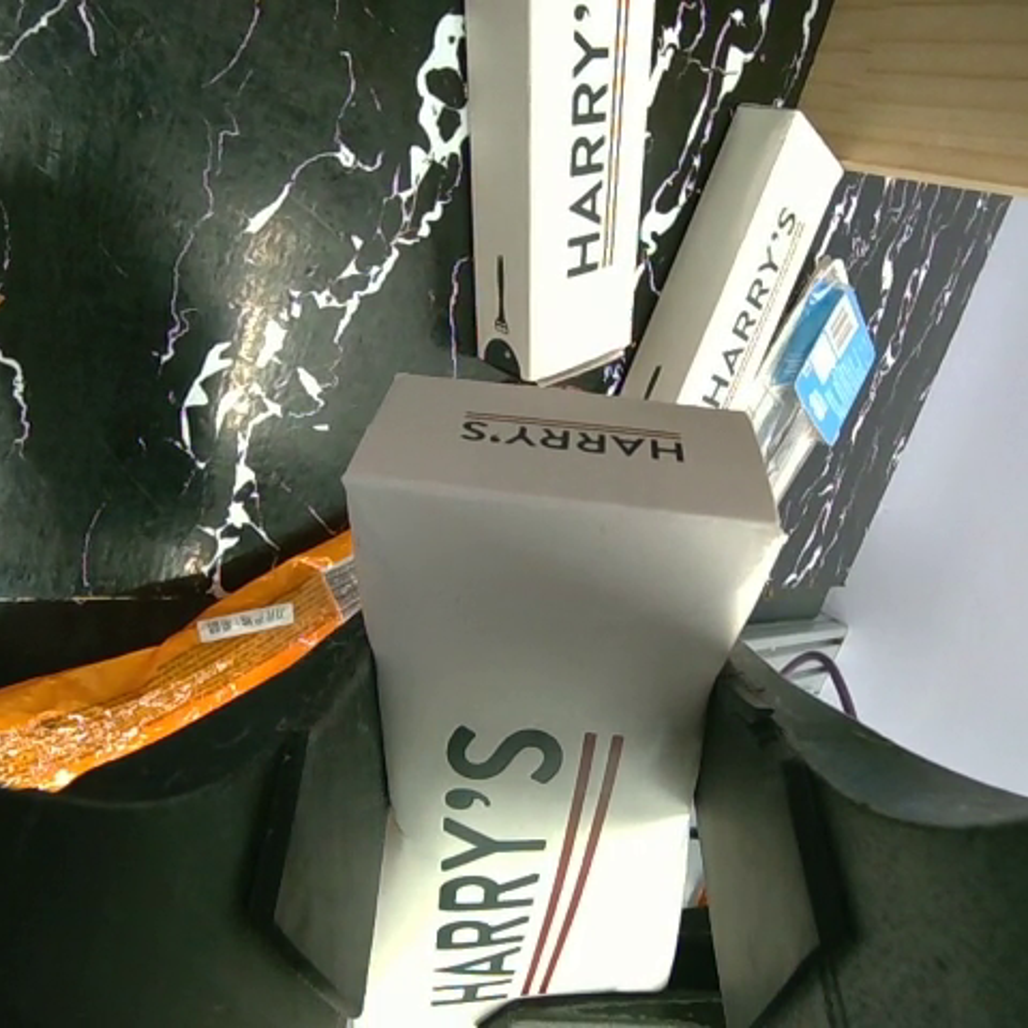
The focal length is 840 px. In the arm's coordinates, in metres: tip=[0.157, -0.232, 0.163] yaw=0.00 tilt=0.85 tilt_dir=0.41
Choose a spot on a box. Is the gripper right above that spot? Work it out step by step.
Box: at (560, 69)
Going straight down, the gripper lands at: (164, 386)
Gap right in the image ≈ 0.125 m
Gap up in the image ≈ 0.078 m
Image right, in the arm's axes = (cos(yaw), sin(yaw)) = (cos(0.00), sin(0.00)) = (1.000, 0.000)
Image up, in the arm's axes = (-sin(yaw), cos(yaw)) = (0.000, 1.000)
Move = gap right × image right + gap up × image up = 0.125 × (1.000, 0.000) + 0.078 × (0.000, 1.000) = (0.125, 0.078) m
Goal = tip + move = (0.157, -0.232) + (0.125, 0.078) = (0.282, -0.154) m
Distance to move = √(0.125² + 0.078²) = 0.147 m
Lined up (within 0.02 m)? 0.147 ≥ 0.02, so no
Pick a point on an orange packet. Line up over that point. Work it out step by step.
Orange packet: at (46, 729)
Going straight down, the gripper lands at: (164, 386)
Gap right in the image ≈ -0.062 m
Gap up in the image ≈ -0.079 m
Image right, in the arm's axes = (cos(yaw), sin(yaw)) = (cos(0.00), sin(0.00)) = (1.000, 0.000)
Image up, in the arm's axes = (-sin(yaw), cos(yaw)) = (0.000, 1.000)
Move = gap right × image right + gap up × image up = -0.062 × (1.000, 0.000) + (-0.079) × (0.000, 1.000) = (-0.062, -0.079) m
Goal = tip + move = (0.157, -0.232) + (-0.062, -0.079) = (0.095, -0.311) m
Distance to move = √((-0.062)² + (-0.079)²) = 0.100 m
Lined up before moving (within 0.02 m)? 0.100 ≥ 0.02, so no
